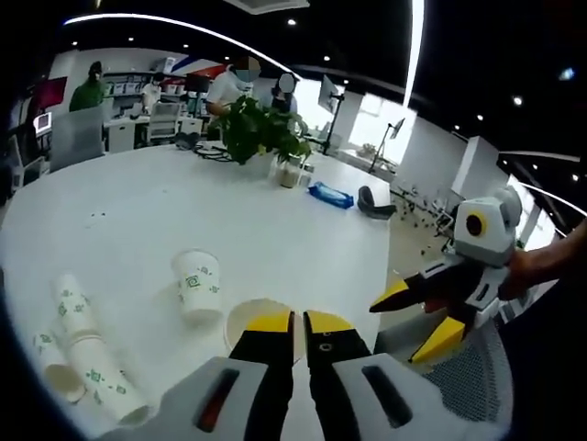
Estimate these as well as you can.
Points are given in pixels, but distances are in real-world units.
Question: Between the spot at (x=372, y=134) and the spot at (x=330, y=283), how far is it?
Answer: 5.285 m.

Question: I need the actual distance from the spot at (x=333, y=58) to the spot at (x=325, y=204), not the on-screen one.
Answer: 4.681 m.

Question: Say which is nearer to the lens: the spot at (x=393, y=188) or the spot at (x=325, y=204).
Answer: The spot at (x=325, y=204).

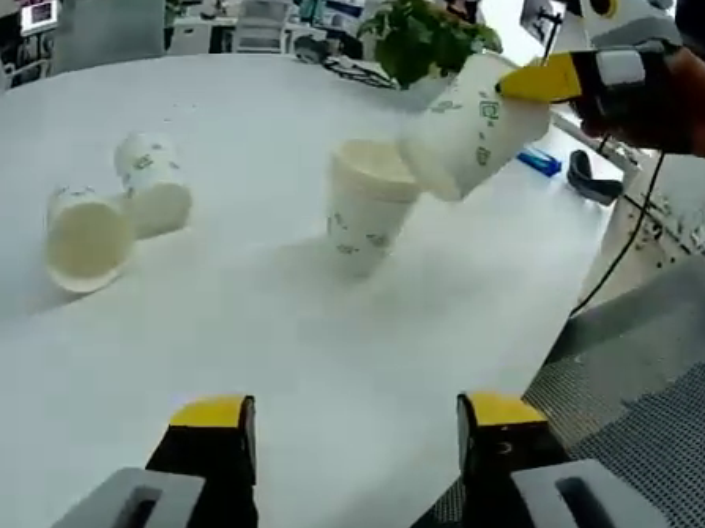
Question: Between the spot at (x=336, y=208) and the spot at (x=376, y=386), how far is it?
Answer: 0.135 m.

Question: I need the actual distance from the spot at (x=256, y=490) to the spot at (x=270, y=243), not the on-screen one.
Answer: 0.210 m.

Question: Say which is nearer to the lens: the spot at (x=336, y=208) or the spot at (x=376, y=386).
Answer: The spot at (x=376, y=386).

